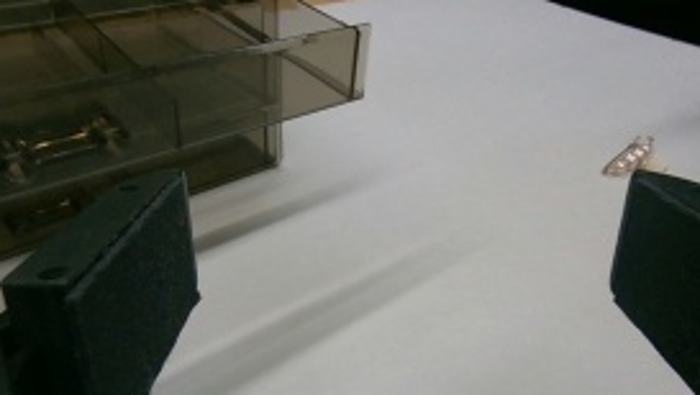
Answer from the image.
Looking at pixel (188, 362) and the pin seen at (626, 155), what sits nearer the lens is pixel (188, 362).
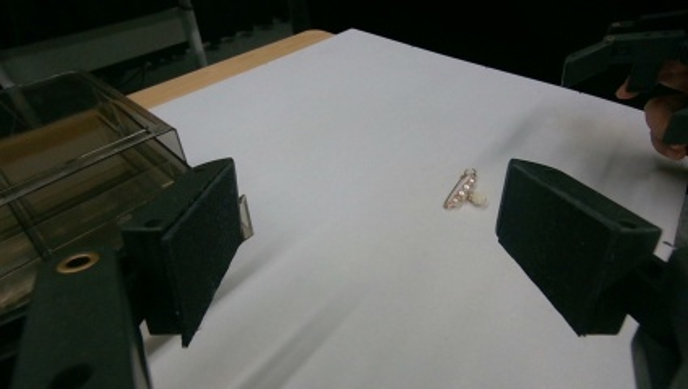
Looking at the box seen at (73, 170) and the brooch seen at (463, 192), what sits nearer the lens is the box.
